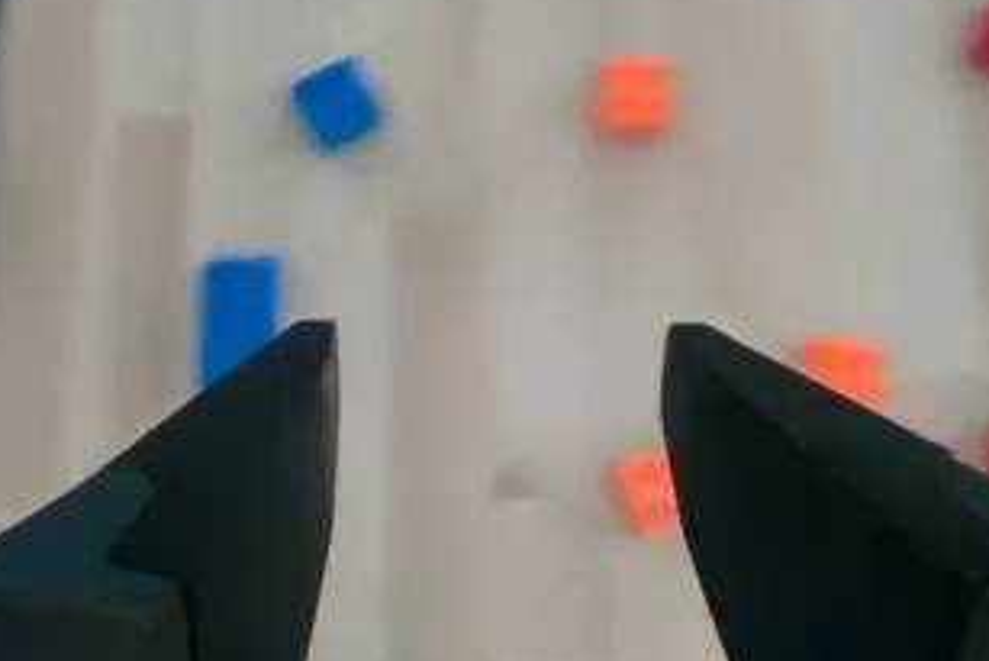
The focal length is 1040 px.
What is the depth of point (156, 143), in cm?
49.4
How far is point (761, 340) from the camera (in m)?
0.48
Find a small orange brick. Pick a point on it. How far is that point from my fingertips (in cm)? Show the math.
Where the fingertips would meet: at (491, 396), depth ≈ 10.9 cm
Small orange brick: at (633, 82), depth ≈ 49.5 cm
Forward = object depth − fingertip depth = 49.5 − 10.9 = 38.6 cm
Right of the fingertips ≈ 10.5 cm
Down from the fingertips ≈ -8.4 cm
Distance = √(forward² + right² + down²) = √(38.6² + 10.5² + (-8.4)²) = 40.9 cm
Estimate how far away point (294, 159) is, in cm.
49.5
